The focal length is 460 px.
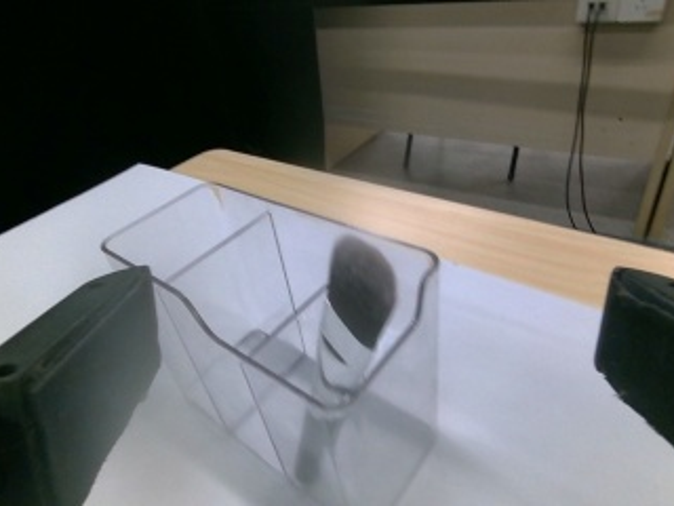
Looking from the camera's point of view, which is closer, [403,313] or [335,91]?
[403,313]

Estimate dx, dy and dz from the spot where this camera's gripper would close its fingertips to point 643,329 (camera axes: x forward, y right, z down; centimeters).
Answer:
(-3.4, 4.4, 0.7)

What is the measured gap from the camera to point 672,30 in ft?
3.323

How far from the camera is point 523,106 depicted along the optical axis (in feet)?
4.188

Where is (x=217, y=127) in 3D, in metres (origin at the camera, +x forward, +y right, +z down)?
(1.006, -0.263, -0.277)

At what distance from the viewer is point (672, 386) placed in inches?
2.90

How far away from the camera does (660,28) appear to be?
1022mm

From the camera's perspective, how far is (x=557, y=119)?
1246mm

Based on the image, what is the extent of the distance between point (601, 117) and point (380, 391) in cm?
130.7

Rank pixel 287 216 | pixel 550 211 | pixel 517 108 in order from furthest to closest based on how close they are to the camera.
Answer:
pixel 550 211, pixel 517 108, pixel 287 216

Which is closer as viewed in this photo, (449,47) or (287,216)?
(287,216)

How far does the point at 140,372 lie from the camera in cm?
7.5

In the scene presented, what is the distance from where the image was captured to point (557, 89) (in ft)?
3.956

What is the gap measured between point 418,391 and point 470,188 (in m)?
1.612

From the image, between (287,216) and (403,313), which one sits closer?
(403,313)

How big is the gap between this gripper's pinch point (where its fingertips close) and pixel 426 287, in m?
0.041

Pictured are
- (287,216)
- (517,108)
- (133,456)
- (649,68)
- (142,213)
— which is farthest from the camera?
(517,108)

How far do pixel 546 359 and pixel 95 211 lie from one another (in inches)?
16.07

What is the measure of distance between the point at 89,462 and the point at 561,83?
1.372 meters

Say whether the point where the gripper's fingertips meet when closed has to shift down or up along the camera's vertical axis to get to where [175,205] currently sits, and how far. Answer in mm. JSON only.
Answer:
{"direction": "up", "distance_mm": 28}

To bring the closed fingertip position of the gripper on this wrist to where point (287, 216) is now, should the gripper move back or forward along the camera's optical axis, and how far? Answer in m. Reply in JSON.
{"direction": "forward", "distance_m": 0.080}

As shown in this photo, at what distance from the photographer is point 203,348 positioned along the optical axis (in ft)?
0.554

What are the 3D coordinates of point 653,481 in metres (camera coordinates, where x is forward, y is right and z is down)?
(0.179, 0.124, 0.090)

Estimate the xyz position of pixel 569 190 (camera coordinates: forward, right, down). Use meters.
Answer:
(1.518, 0.773, -0.207)

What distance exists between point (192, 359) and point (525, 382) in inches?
6.15

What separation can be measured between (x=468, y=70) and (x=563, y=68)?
0.251 m

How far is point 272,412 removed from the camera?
0.158 m
